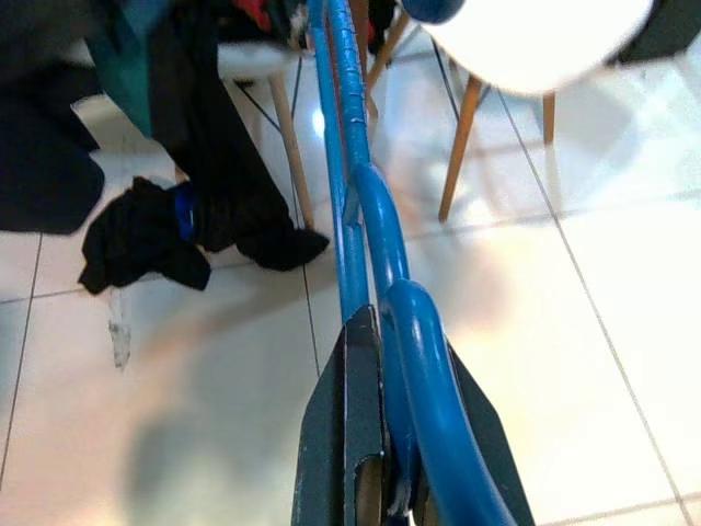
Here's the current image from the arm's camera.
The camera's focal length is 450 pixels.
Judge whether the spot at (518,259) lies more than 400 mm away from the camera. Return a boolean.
true

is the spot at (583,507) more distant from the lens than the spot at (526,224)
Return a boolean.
false

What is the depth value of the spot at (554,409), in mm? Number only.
837

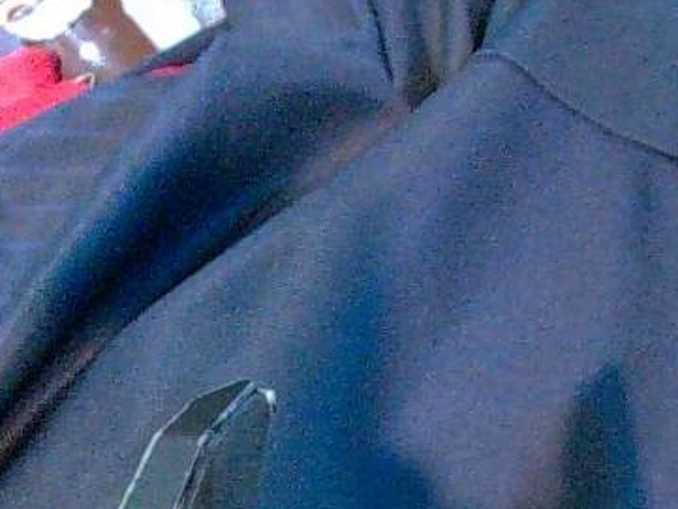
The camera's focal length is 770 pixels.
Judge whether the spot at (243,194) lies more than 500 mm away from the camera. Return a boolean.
false

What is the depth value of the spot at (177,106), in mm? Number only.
184

